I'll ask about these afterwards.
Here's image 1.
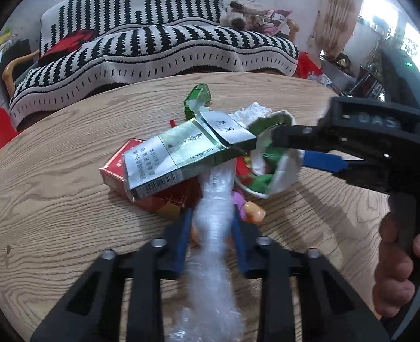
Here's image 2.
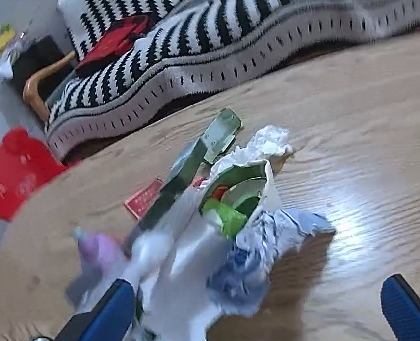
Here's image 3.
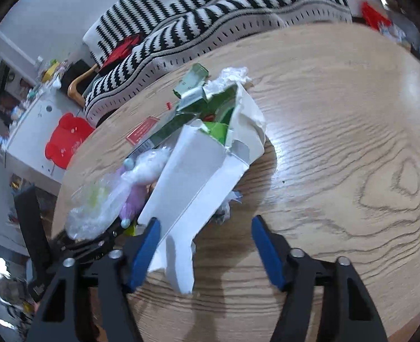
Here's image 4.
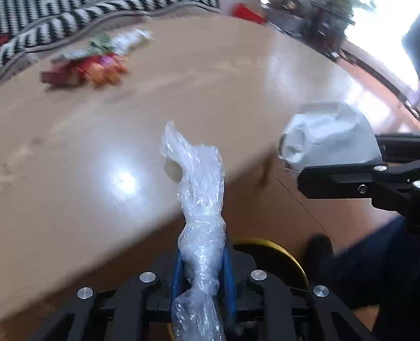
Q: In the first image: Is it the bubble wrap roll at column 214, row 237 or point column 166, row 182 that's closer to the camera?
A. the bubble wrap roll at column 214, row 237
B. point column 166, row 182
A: A.
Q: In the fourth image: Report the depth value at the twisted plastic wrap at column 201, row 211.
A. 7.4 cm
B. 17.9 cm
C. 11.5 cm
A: C.
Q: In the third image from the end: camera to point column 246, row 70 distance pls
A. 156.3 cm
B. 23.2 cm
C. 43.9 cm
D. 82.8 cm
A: D.
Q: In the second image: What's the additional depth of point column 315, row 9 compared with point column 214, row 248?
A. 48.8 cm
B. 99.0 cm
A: A.
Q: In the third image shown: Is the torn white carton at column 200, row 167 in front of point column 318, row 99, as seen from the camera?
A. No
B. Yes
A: B.
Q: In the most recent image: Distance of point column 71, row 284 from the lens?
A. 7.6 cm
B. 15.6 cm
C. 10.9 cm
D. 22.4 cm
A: C.
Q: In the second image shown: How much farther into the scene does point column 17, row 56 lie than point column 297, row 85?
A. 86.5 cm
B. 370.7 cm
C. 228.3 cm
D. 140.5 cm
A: A.
